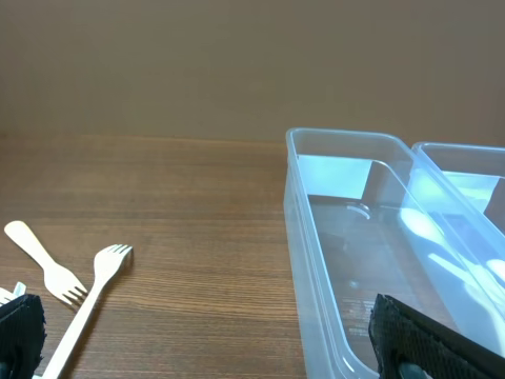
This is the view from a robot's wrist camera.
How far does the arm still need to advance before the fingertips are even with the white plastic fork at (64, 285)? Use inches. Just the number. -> 6.7
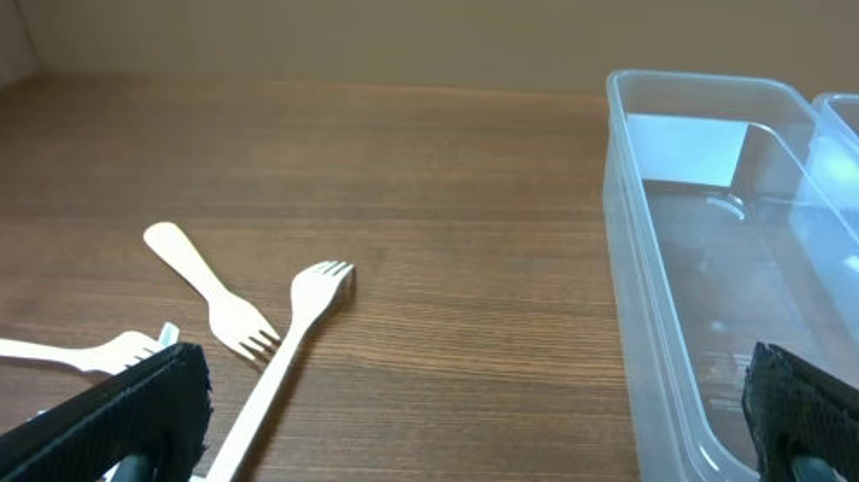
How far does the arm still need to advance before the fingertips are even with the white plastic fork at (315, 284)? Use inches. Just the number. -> 7.8
